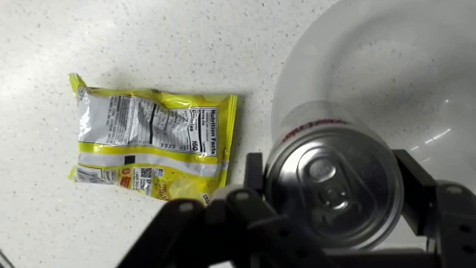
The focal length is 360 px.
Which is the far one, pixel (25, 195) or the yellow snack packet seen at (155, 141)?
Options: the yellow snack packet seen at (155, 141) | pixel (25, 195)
pixel (25, 195)
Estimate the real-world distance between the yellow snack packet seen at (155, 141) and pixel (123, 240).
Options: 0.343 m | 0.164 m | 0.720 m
0.164 m
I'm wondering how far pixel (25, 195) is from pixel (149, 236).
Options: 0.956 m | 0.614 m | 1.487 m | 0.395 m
0.395 m
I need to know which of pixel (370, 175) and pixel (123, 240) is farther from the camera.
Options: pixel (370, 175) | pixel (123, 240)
pixel (123, 240)
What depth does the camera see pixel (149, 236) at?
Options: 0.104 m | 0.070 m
0.104 m
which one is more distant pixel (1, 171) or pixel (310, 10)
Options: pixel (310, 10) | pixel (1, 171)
pixel (1, 171)
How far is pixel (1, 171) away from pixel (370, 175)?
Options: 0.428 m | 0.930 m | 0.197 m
0.428 m
